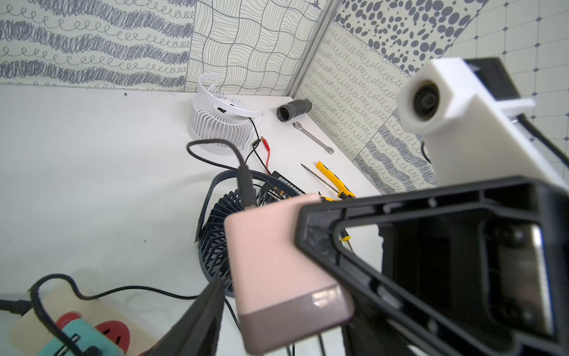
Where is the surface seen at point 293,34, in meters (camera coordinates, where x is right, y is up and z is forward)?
(0.028, 0.411, 0.612)

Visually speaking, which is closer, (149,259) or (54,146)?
(149,259)

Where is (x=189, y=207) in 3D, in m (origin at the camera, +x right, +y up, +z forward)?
(-0.149, -0.043, 0.316)

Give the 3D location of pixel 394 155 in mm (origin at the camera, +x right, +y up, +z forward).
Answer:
(315, 62, 585)

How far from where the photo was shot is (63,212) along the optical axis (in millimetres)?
241

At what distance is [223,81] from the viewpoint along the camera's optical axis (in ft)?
1.88

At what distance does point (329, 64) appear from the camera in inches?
26.24

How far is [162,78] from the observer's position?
18.38 inches

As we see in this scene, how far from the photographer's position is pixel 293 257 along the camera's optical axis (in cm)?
7.3

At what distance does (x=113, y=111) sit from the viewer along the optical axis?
366mm

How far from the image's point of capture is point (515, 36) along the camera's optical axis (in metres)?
0.39

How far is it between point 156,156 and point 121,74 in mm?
216

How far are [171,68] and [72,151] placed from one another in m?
0.27

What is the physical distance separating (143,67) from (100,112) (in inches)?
5.47

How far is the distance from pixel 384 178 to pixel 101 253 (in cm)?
64.9

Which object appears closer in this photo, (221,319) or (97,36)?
(221,319)

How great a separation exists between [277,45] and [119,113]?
45.2 cm

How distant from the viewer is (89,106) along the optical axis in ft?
1.15

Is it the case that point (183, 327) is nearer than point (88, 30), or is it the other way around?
point (183, 327)

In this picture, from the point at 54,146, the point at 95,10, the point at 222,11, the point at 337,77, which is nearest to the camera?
the point at 54,146

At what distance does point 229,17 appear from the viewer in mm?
465

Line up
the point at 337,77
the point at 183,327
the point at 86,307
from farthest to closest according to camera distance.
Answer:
the point at 337,77 > the point at 86,307 > the point at 183,327

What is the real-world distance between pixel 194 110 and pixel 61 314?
1.013ft
